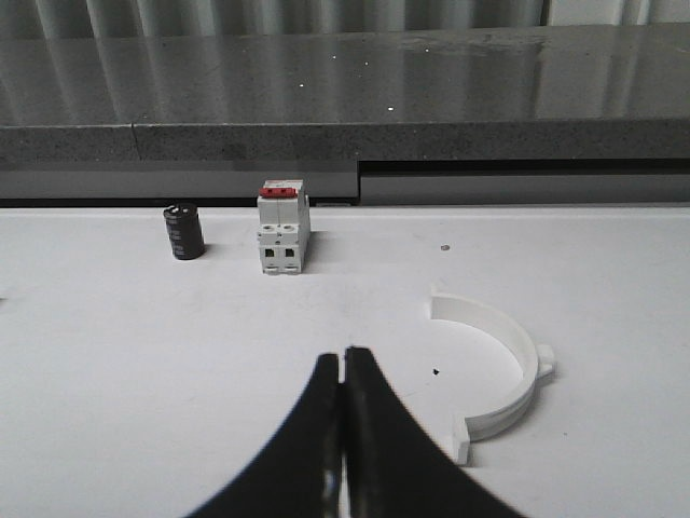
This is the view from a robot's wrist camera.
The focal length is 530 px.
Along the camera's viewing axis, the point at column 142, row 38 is 1032 millimeters out.
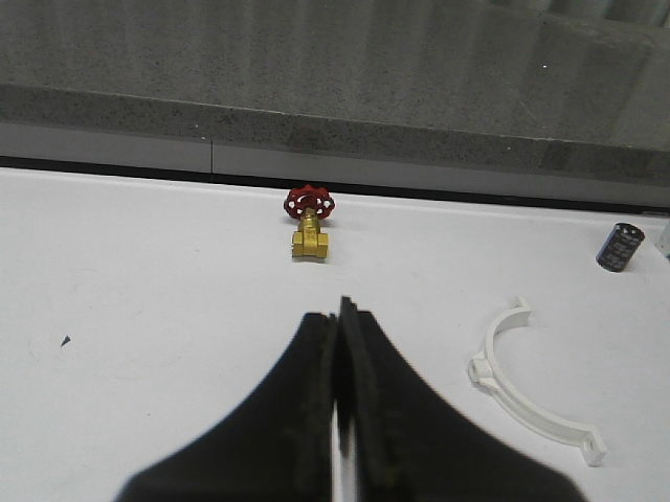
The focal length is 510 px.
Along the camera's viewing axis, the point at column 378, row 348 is 103 millimeters out.
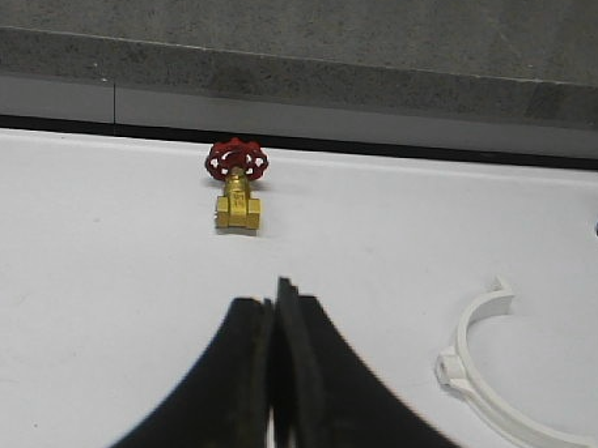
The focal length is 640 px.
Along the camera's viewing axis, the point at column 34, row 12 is 522 millimeters out.
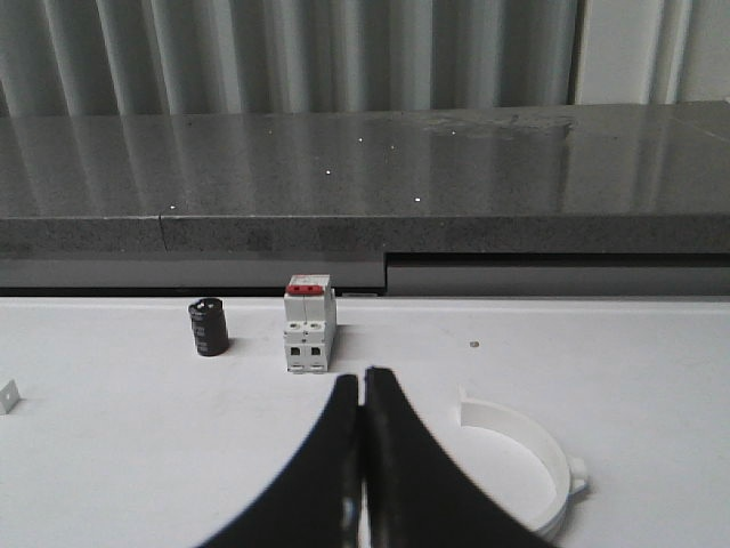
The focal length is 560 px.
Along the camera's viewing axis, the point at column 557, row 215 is 533 millimeters out.
